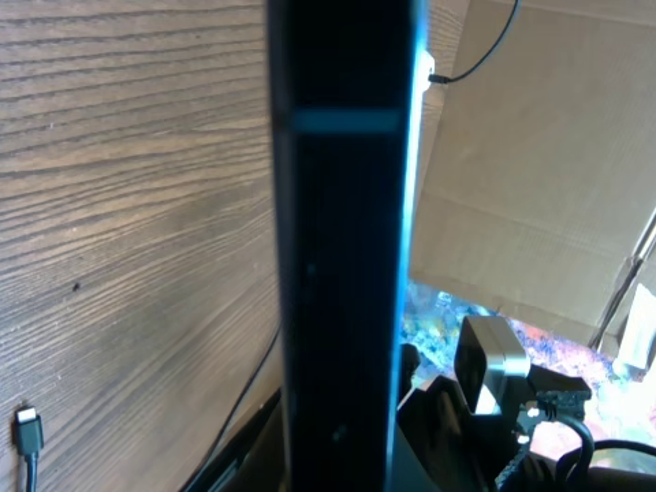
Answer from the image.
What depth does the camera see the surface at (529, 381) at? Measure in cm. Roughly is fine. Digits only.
23

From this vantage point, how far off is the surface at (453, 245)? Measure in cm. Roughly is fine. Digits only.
96

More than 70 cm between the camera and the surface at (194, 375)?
no

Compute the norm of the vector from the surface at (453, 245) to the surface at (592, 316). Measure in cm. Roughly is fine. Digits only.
31

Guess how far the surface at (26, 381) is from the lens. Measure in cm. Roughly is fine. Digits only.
24

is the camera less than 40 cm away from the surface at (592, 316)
no

